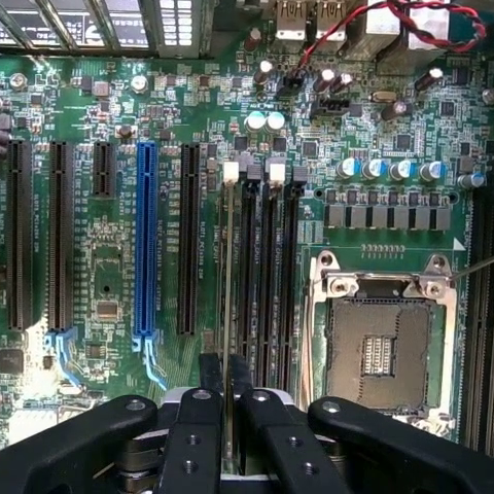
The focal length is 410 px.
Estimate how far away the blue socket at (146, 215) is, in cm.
18.7
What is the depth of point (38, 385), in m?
0.20
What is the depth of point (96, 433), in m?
0.09
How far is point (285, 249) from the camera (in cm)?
19.3
